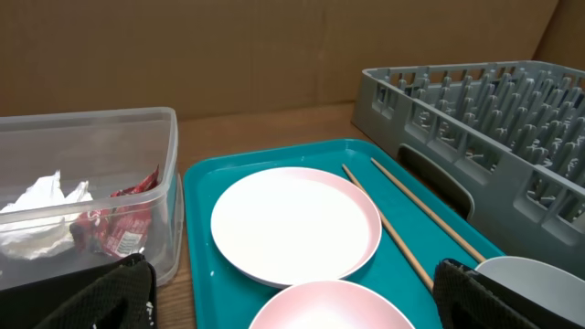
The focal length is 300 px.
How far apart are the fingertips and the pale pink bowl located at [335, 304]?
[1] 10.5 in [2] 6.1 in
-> [2] 6.1 in
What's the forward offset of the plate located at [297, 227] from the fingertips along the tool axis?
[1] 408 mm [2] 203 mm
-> [2] 203 mm
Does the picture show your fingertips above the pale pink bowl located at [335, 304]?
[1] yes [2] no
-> [1] yes
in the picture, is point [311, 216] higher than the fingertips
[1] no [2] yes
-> [2] yes
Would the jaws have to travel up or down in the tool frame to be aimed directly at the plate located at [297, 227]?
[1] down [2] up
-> [1] down
